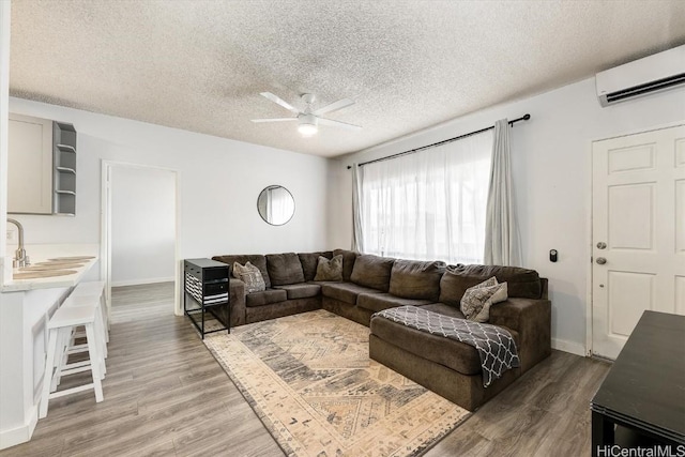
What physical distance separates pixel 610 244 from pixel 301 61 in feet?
10.7

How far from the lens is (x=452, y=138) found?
12.5ft

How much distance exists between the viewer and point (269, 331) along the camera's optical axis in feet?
11.4

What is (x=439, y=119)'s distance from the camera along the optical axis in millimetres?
3746

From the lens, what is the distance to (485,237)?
335cm

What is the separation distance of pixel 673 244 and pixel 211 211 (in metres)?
5.24

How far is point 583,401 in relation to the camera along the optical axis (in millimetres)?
2039

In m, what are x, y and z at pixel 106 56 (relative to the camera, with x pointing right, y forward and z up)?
(-1.97, 2.38, 1.44)

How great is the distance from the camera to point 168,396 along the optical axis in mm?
2146

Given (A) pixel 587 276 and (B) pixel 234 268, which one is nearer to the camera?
(A) pixel 587 276

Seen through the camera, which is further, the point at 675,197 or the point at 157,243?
the point at 157,243

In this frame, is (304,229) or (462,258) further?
(304,229)

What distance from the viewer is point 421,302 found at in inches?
131

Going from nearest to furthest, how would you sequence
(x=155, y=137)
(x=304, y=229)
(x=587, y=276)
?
(x=587, y=276) < (x=155, y=137) < (x=304, y=229)

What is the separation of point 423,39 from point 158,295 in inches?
229

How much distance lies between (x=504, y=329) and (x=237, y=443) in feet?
6.93

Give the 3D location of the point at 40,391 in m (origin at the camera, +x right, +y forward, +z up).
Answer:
(-2.08, 1.96, -1.12)

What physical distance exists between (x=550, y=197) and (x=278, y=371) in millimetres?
3221

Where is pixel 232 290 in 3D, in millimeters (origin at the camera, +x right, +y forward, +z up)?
(-1373, 3564, -777)

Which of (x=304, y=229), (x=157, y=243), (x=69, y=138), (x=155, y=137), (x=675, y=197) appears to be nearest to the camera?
(x=675, y=197)

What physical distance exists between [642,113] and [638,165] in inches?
17.5

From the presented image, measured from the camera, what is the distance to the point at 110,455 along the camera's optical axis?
5.19 ft

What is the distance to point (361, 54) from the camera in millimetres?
2318
